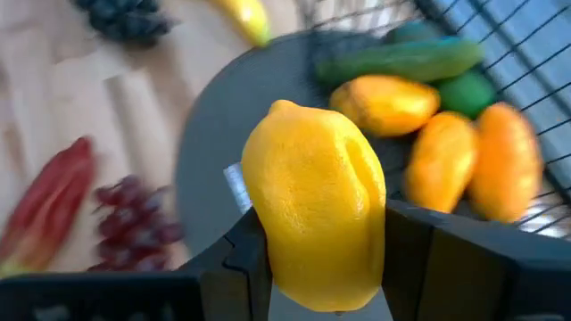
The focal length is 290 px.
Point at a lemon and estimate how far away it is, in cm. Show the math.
Position in the image: (314, 209)
Opposite edges: (261, 221), (385, 185)
Apparent size = sqrt((385 - 261)^2 + (221 - 185)^2) = 129 px
Actual size ≈ 3.8 cm
Distance from the camera = focal length * actual size / apparent size = 290 * 3.8 / 129 = 8.5 cm
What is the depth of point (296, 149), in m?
0.09
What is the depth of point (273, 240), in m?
0.08
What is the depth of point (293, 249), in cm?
8.2
